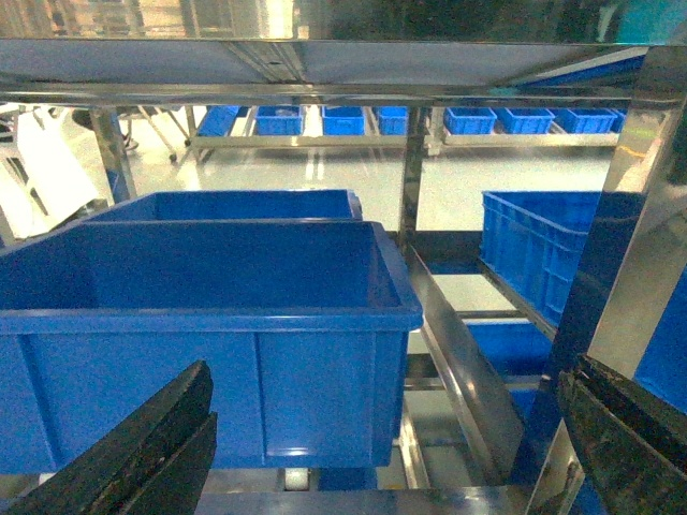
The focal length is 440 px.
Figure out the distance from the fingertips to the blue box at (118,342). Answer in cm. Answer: 32.5 cm
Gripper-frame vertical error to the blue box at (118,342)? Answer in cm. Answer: down by 16.2 cm
